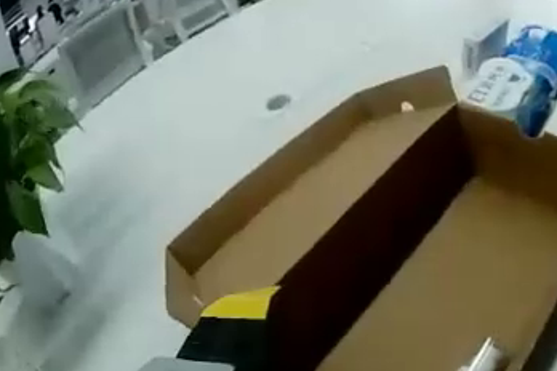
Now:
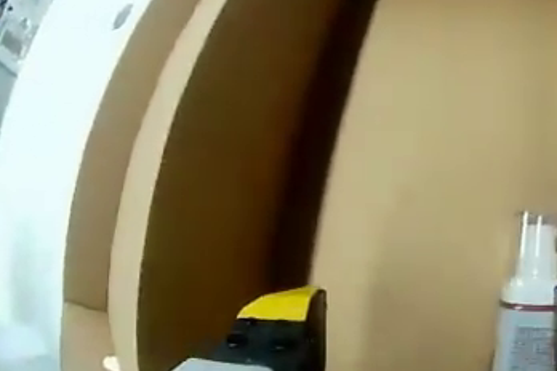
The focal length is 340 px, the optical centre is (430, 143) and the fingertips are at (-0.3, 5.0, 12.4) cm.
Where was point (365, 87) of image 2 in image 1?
[431, 247]
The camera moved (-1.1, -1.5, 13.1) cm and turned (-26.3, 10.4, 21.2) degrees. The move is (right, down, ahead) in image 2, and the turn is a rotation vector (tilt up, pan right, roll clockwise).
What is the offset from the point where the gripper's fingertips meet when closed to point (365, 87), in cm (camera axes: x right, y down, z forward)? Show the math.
Same point in image 1: (431, 247)
Lens distortion: too large to triangulate
Estimated depth ~ 18.5 cm
Right of the camera = (x - centre x) * depth / focal length = (365 - 430) * 18.5 / 340 = -3.5 cm
Down from the camera = (y - centre y) * depth / focal length = (87 - 143) * 18.5 / 340 = -3.0 cm
Offset = (right, down, depth) - fingertips = (-3.5, -3.0, 18.5) - (-0.3, 5.0, 12.4) = (-3.2, -8.0, 6.1) cm
Between the fingers? no
